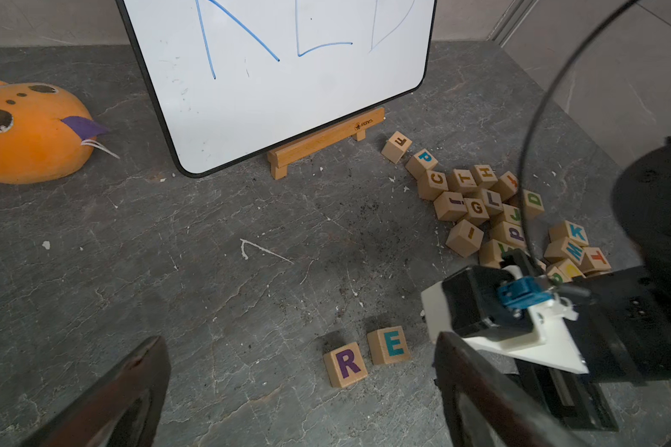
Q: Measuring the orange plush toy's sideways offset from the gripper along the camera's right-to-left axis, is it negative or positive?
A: Positive
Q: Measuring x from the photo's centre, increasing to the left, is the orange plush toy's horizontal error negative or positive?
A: Positive
